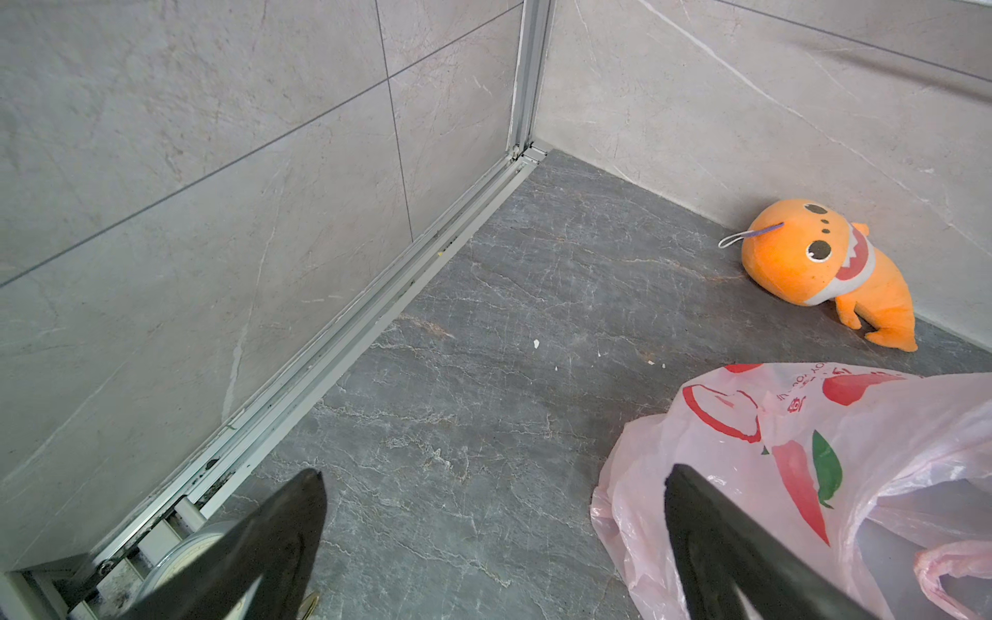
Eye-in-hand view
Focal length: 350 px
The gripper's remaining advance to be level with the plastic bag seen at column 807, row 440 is 8.7 cm.
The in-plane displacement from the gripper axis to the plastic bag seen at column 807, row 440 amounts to 18.8 cm right and 7.7 cm down.
